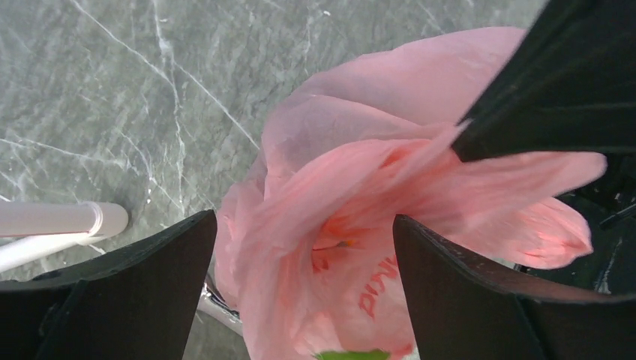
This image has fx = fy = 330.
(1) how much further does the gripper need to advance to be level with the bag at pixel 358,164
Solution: approximately 0.6 in
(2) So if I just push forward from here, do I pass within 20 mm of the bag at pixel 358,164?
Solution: no
